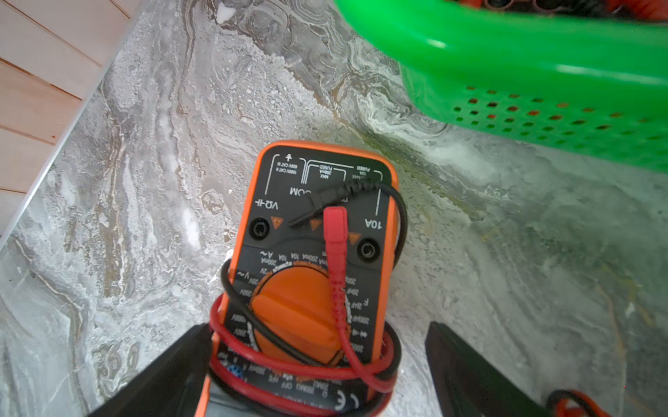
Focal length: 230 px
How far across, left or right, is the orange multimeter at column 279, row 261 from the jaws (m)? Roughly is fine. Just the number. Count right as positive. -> -0.02
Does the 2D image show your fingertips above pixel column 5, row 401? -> yes
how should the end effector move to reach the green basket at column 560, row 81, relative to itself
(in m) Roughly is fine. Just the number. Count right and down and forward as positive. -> +0.07, -0.09, +0.02
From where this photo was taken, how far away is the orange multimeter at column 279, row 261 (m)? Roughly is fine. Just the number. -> 0.11
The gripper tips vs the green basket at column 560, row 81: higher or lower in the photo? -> lower
